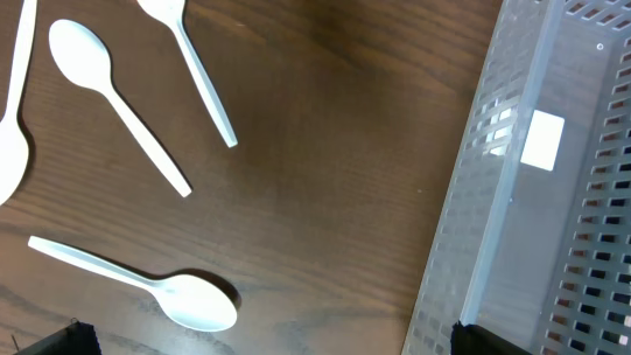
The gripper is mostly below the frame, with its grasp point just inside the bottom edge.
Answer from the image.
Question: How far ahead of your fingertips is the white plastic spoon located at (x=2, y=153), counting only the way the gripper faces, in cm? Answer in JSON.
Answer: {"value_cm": 19.8}

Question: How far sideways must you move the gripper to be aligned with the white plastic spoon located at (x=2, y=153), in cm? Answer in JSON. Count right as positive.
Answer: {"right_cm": -19.9}

